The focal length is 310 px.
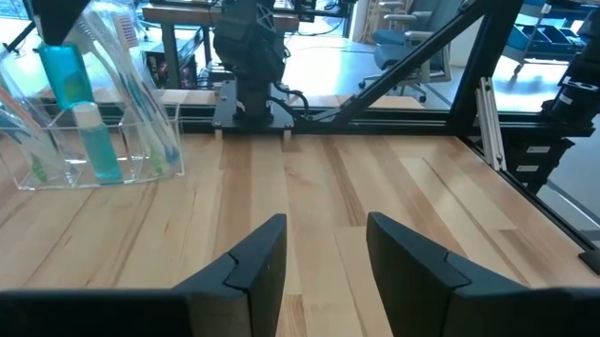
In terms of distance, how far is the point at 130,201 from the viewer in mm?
348

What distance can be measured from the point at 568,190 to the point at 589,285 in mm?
2107

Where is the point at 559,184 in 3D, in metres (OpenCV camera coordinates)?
(1.649, 0.100, 1.925)

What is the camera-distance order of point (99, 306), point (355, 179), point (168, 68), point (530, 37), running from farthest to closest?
point (530, 37), point (168, 68), point (355, 179), point (99, 306)

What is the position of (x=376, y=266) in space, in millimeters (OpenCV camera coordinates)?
(24, 30, 95)

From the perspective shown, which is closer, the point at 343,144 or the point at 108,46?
the point at 108,46

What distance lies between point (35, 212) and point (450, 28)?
1.871 feet

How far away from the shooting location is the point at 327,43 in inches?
166.95

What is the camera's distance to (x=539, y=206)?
39.7 centimetres

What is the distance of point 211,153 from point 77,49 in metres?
0.19

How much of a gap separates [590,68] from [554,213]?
0.34 m

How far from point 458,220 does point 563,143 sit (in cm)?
39.6

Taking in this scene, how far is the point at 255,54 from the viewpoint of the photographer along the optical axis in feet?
1.39

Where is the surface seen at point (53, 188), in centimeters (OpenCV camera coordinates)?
(-28.5, 2.4, 35.5)

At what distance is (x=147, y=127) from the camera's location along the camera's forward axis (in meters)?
0.35

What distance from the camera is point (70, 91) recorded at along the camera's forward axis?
31.2cm

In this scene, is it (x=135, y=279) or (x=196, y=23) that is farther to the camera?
(x=196, y=23)

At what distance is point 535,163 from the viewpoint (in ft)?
1.94

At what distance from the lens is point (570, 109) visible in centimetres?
57.2

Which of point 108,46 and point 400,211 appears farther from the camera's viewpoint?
point 400,211

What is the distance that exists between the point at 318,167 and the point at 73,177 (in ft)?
0.98

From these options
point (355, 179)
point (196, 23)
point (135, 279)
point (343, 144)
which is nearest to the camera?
point (135, 279)

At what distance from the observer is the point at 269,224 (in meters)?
0.09
